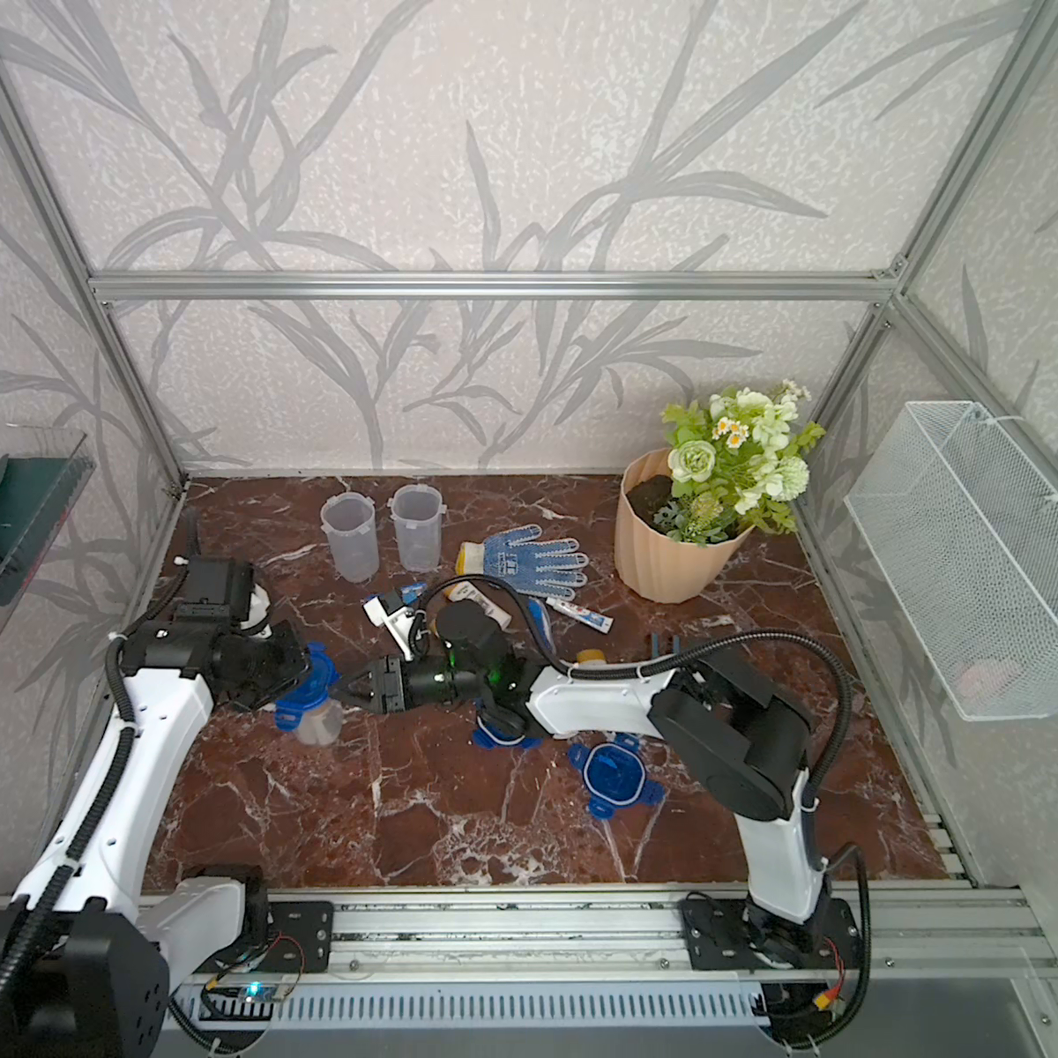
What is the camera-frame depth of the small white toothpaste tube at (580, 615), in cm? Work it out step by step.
True span ≈ 11.4 cm
Edges: (545, 602), (614, 628)
Span in pixels = √((614 - 545)² + (628 - 602)²) = 74 px
Focal length ≈ 650 px
Depth = focal length × true span / span in pixels = 650 × 11.4 / 74 = 100.1 cm
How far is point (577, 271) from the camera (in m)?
0.97
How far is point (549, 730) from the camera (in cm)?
68.5
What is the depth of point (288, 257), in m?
0.95
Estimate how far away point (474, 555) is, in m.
1.10
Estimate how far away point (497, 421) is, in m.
1.19
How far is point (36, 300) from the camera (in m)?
0.88
